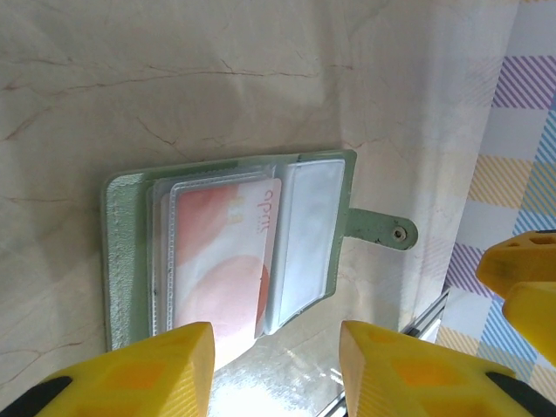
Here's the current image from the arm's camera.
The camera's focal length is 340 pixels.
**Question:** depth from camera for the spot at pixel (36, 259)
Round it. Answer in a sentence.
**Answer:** The picture puts the spot at pixel (36, 259) at a depth of 10 cm.

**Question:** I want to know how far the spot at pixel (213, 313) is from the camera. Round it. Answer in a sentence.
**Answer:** The spot at pixel (213, 313) is at a depth of 15 cm.

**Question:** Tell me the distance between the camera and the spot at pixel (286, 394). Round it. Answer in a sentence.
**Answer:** From where the picture was taken, the spot at pixel (286, 394) is about 25 cm away.

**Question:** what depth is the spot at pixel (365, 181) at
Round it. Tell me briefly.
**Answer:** The depth of the spot at pixel (365, 181) is 26 cm.

